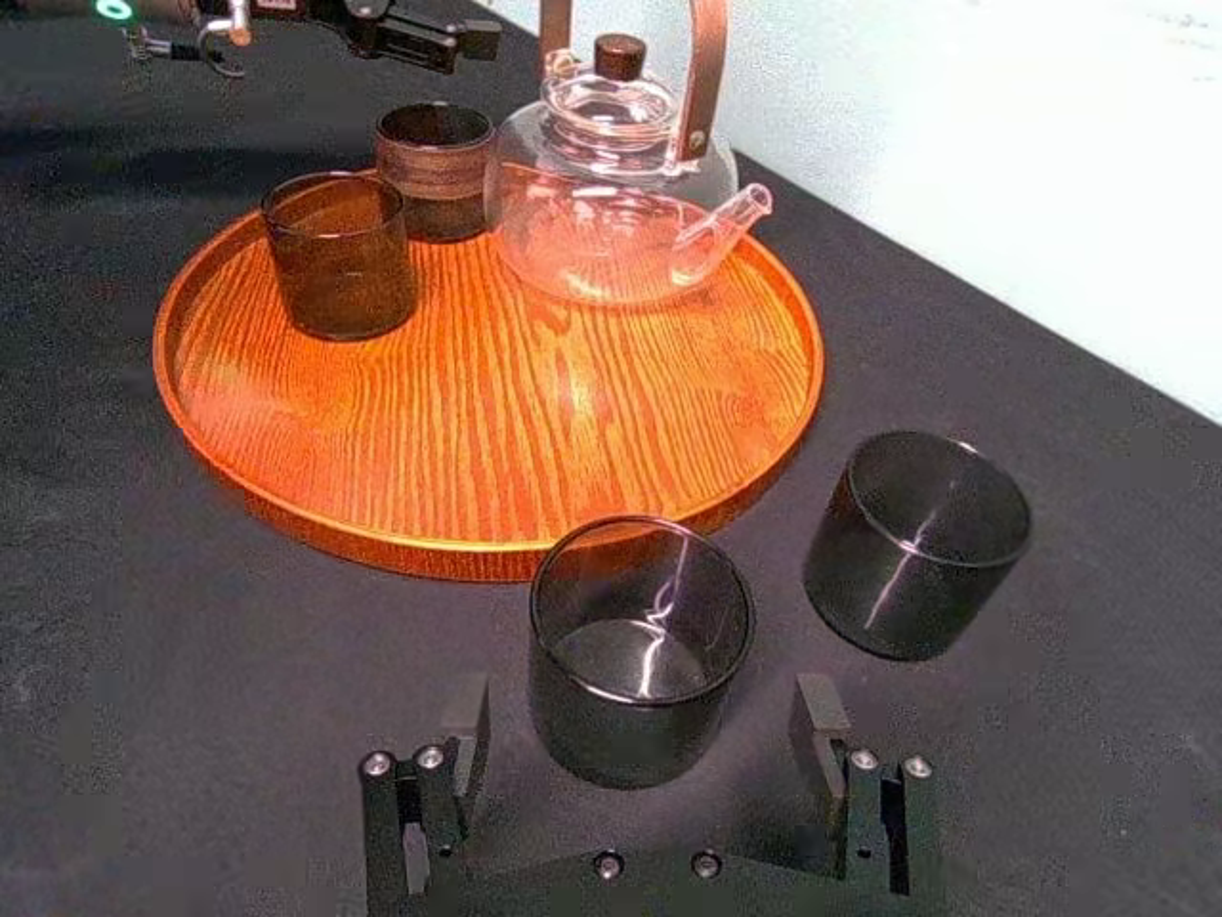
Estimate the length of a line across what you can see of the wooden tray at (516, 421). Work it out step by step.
Physical span ~ 28.9 cm
Edges: (158, 385), (813, 417)
Span in the image = sqrt((813 - 158)**2 + (417 - 385)**2) = 656 px
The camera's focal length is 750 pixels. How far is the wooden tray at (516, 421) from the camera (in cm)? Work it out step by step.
Distance from the camera = focal length * physical span / span in the image = 750 * 28.9 / 656 = 33.0 cm
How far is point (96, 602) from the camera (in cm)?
26.6
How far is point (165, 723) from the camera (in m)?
0.238
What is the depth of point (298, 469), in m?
0.314
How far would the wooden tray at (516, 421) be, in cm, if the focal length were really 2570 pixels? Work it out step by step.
Distance from the camera = focal length * physical span / span in the image = 2570 * 28.9 / 656 = 113.2 cm
